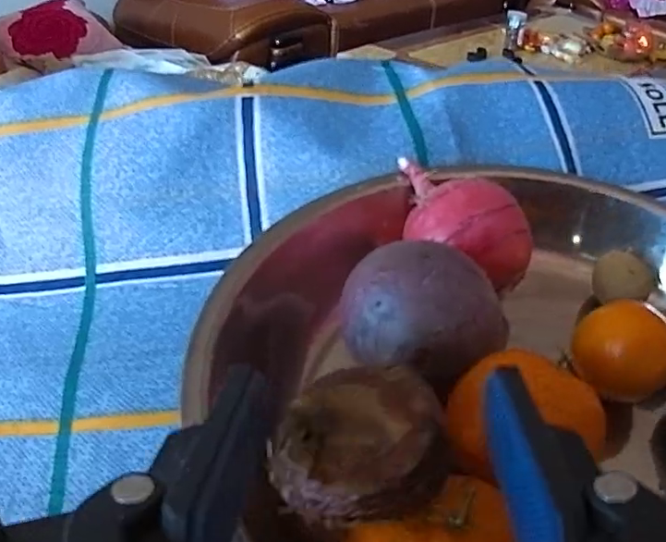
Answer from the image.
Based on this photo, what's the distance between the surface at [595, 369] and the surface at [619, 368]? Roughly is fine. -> 1 cm
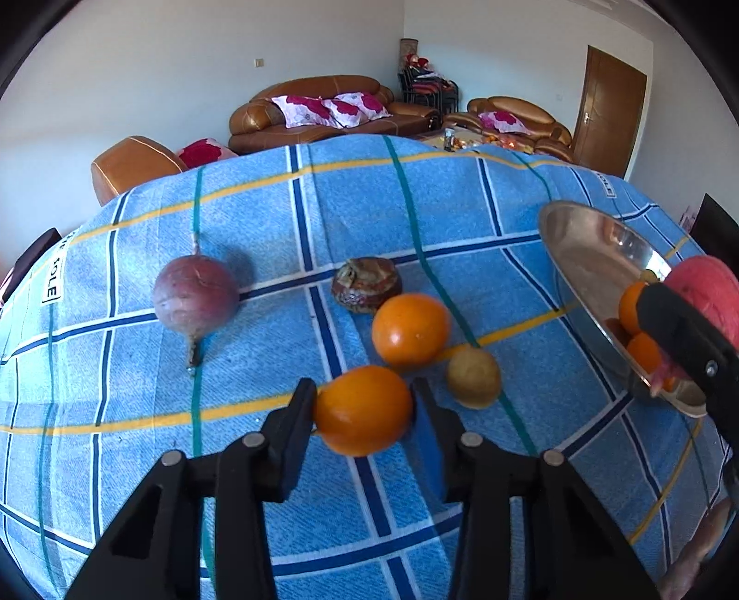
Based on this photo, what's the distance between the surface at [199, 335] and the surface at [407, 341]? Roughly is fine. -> 11 cm
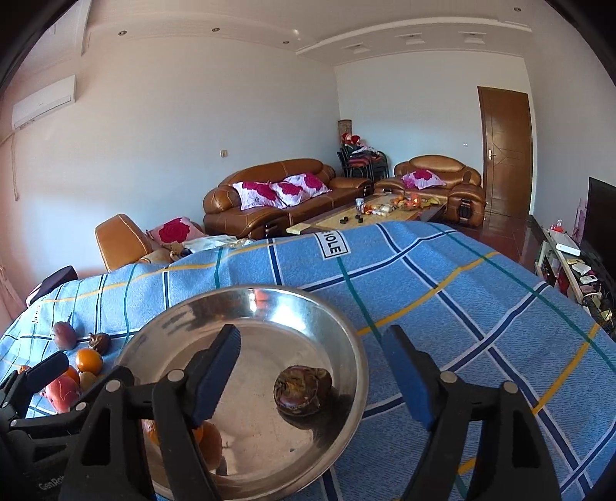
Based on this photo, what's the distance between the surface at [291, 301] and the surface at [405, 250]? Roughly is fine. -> 16 cm
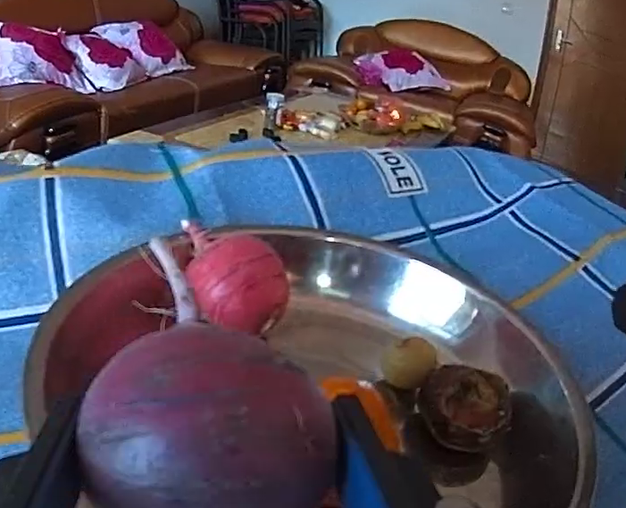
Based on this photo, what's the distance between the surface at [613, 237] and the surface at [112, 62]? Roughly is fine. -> 244 cm
